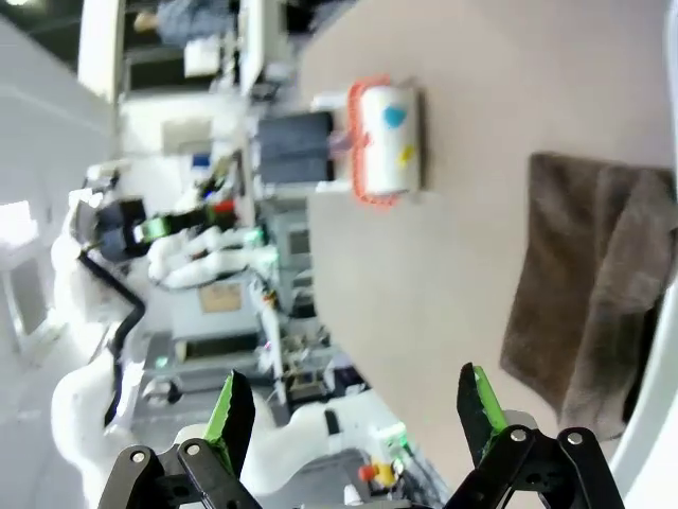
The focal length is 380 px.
1. Depth reading at the cloth at (593, 318)? Reply in plain English.
Somewhere near 16.6 cm.
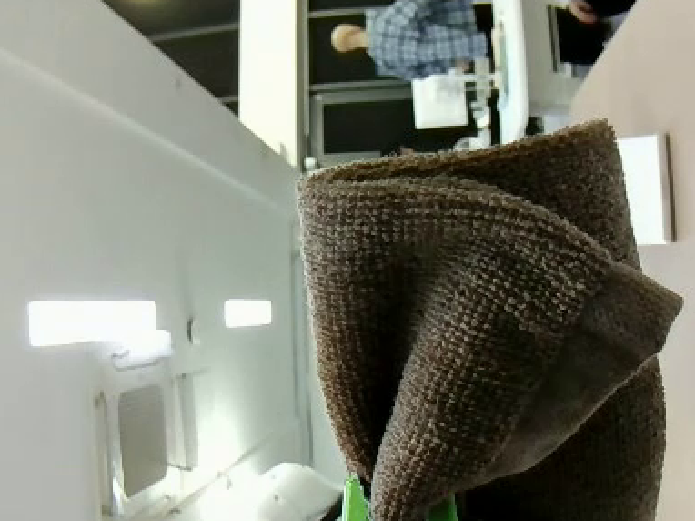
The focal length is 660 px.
2. Depth reading at the cloth at (483, 336)? Reply in plain English.
Somewhere near 11.3 cm.
